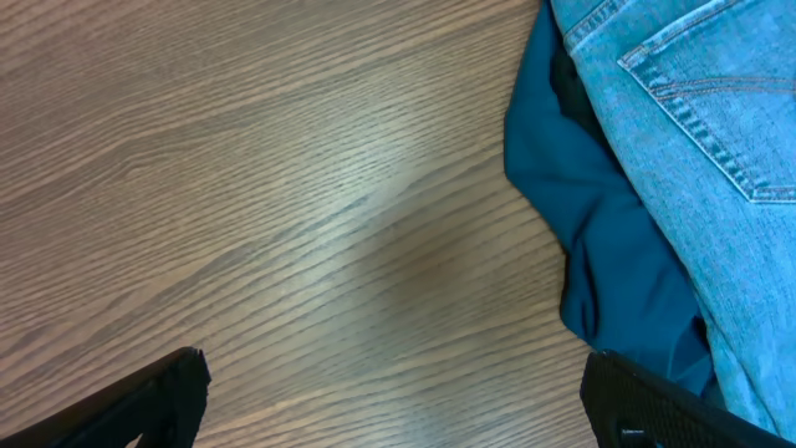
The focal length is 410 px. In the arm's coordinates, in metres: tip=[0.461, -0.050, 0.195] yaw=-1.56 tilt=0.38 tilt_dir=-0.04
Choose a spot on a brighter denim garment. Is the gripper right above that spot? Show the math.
Brighter denim garment: pixel (697, 125)
Spot straight below the gripper: (390, 256)
Offset right in the image ≈ 0.190 m
Offset up in the image ≈ 0.088 m
Image right, in the arm's axes = (cos(yaw), sin(yaw)) = (cos(-1.56), sin(-1.56)) = (0.011, -1.000)
Image up, in the arm's axes = (-sin(yaw), cos(yaw)) = (1.000, 0.011)
Move = offset right × image right + offset up × image up = 0.190 × (0.011, -1.000) + 0.088 × (1.000, 0.011) = (0.090, -0.189) m
Target = tip + move = (0.461, -0.050) + (0.090, -0.189) = (0.551, -0.239) m
Distance to move = √(0.090² + (-0.189)²) = 0.209 m
Lined up (within 0.02 m)? 0.209 ≥ 0.02, so no
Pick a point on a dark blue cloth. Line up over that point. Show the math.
Dark blue cloth: pixel (597, 250)
Spot straight below the gripper: (390, 256)
Offset right in the image ≈ 0.139 m
Offset up in the image ≈ 0.007 m
Image right, in the arm's axes = (cos(yaw), sin(yaw)) = (cos(-1.56), sin(-1.56)) = (0.011, -1.000)
Image up, in the arm's axes = (-sin(yaw), cos(yaw)) = (1.000, 0.011)
Move = offset right × image right + offset up × image up = 0.139 × (0.011, -1.000) + 0.007 × (1.000, 0.011) = (0.009, -0.139) m
Target = tip + move = (0.461, -0.050) + (0.009, -0.139) = (0.470, -0.189) m
Distance to move = √(0.009² + (-0.139)²) = 0.139 m
Lined up already (within 0.02 m)? 0.139 ≥ 0.02, so no
